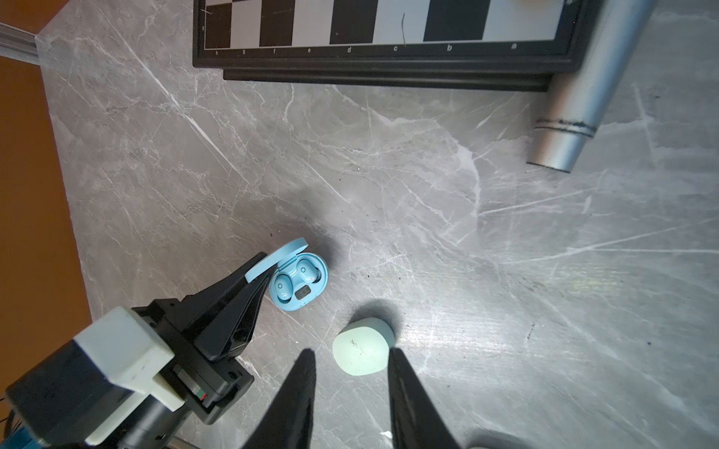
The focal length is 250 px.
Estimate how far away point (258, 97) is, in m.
0.274
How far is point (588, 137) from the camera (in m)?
0.146
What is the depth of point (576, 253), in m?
0.174
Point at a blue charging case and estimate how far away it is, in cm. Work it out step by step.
Position in the image: (298, 284)
Endpoints: (270, 294), (316, 255)
Apparent size = √((316 − 270)² + (294 − 255)²) = 60 px
Real size ≈ 5.5 cm
Depth = focal length × real size ÷ apparent size = 250 × 5.5 ÷ 60 = 22.9 cm
